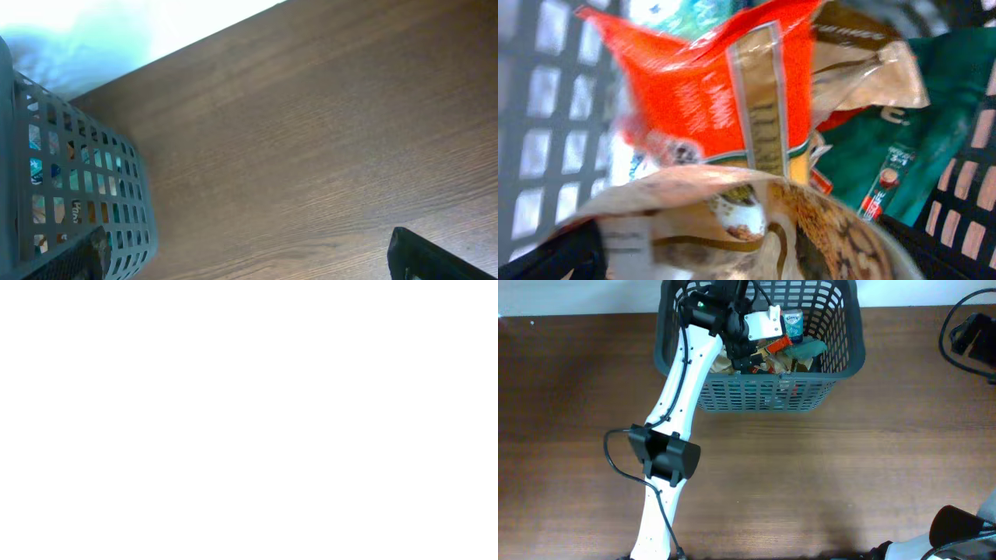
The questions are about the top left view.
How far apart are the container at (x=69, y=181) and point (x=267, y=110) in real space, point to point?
around 30.0 centimetres
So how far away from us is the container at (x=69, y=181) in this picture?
around 29.7 centimetres
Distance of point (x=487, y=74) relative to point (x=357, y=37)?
around 19.5 centimetres
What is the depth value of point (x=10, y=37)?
around 41.6 centimetres
